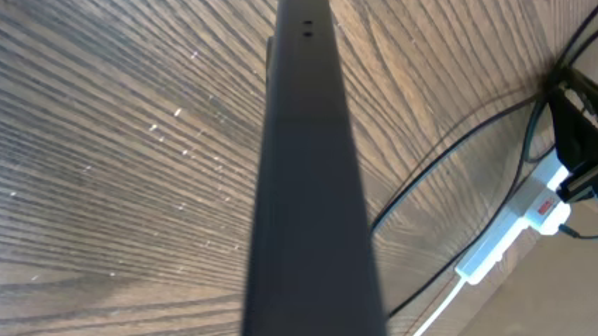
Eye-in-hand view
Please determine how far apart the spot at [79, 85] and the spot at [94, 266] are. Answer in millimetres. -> 83 millimetres
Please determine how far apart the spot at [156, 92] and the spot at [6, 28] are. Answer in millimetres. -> 50 millimetres
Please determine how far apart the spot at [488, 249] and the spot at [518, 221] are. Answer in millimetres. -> 49 millimetres
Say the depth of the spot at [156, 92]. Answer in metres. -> 0.165 metres
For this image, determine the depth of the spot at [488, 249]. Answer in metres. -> 0.567 metres
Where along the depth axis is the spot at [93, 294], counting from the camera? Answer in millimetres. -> 198 millimetres
